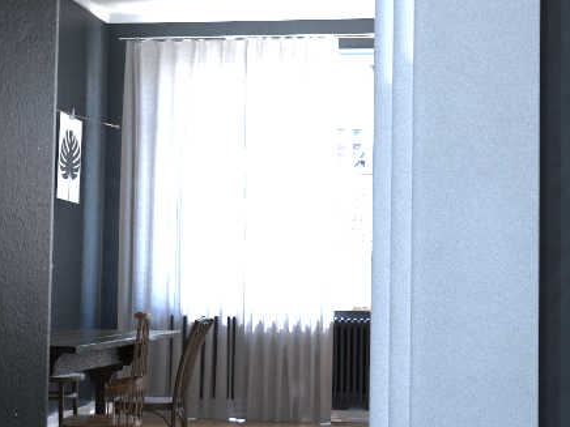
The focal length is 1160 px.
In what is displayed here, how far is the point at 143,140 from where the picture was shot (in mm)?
8622

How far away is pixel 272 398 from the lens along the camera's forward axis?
8.29 meters

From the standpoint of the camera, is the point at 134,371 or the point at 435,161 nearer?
the point at 435,161

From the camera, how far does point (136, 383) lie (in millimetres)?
5054

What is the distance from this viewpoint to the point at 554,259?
2.30ft

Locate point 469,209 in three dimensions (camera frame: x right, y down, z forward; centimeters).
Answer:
(11, 0, 68)

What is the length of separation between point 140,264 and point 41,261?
569cm

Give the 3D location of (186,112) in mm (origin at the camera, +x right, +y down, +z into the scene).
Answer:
(-723, -738, 8524)

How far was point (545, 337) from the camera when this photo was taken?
698 millimetres

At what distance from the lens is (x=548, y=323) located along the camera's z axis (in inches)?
27.5

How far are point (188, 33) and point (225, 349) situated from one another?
239cm

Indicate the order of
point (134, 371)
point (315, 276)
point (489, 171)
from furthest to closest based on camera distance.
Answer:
point (315, 276) → point (134, 371) → point (489, 171)

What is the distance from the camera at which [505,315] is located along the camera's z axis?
26.5 inches

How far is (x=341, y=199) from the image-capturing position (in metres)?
8.68

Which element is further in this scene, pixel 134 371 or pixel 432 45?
pixel 134 371

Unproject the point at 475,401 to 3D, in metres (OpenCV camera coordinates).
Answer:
(0.11, 0.11, 0.67)

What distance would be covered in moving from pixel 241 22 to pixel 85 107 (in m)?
1.32

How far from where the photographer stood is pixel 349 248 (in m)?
8.65

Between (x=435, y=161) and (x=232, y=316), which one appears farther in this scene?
(x=232, y=316)

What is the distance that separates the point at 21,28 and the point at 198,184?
5.70 m

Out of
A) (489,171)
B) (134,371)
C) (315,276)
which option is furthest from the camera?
(315,276)

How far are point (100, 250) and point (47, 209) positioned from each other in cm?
586

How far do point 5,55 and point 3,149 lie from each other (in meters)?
0.22
